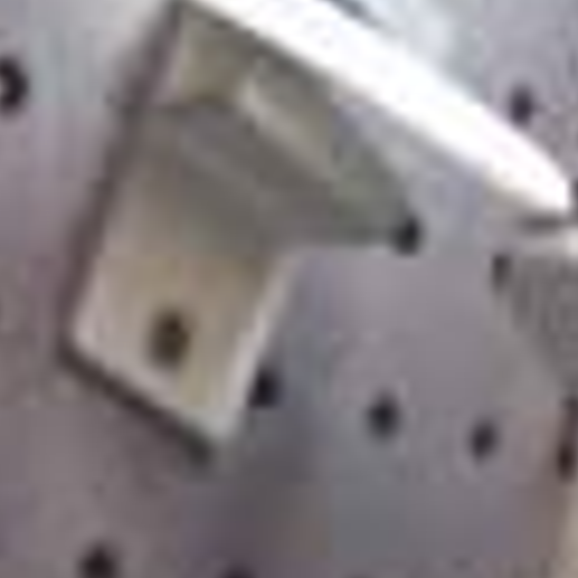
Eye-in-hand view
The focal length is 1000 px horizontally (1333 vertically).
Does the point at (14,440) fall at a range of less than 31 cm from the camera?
yes
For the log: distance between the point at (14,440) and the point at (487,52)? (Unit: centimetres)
around 10.5 cm
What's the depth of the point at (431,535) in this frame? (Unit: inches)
around 7.2 in
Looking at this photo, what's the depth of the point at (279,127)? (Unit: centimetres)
around 12.9 cm
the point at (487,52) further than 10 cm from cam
yes
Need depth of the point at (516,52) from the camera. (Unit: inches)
around 7.6 in
